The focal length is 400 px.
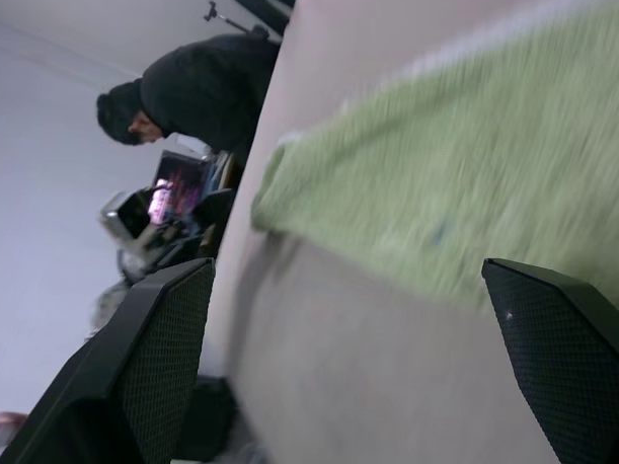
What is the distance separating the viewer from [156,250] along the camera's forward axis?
401mm

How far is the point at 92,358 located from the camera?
60 millimetres

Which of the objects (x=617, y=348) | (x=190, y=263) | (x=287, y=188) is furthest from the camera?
(x=287, y=188)

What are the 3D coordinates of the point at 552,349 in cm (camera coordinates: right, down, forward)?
(4.5, 2.2, 7.4)

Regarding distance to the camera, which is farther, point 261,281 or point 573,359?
point 261,281

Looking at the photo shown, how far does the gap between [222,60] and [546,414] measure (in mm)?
1077

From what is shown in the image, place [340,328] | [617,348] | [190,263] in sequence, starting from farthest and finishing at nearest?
[340,328] → [190,263] → [617,348]

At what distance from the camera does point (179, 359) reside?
7.7 cm

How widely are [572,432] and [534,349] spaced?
1.6 centimetres

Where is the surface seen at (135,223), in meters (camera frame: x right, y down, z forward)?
(-0.177, -0.009, 0.403)

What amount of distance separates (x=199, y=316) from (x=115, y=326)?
27 millimetres

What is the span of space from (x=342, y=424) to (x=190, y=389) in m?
0.161

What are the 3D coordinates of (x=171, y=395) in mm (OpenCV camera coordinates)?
(-25, 30, 73)

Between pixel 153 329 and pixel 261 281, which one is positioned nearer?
pixel 153 329

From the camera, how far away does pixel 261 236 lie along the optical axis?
0.454m

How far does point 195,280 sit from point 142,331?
26mm

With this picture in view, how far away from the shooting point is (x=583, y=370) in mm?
66

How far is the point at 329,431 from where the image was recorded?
0.228m

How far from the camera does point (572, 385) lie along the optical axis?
6.8cm

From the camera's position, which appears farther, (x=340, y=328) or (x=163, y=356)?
(x=340, y=328)

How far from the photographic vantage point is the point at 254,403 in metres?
0.337

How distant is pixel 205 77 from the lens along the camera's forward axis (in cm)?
100.2

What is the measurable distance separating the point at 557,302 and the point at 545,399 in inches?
0.78
